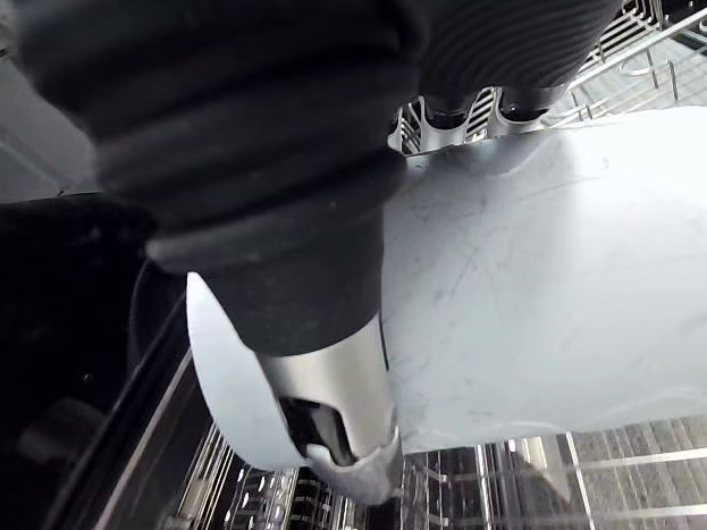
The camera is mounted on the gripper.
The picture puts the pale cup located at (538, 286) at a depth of 8.0 cm.
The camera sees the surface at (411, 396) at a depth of 8.5 cm.
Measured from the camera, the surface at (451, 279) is 8.3 cm away.
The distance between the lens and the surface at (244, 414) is 9.1 cm.
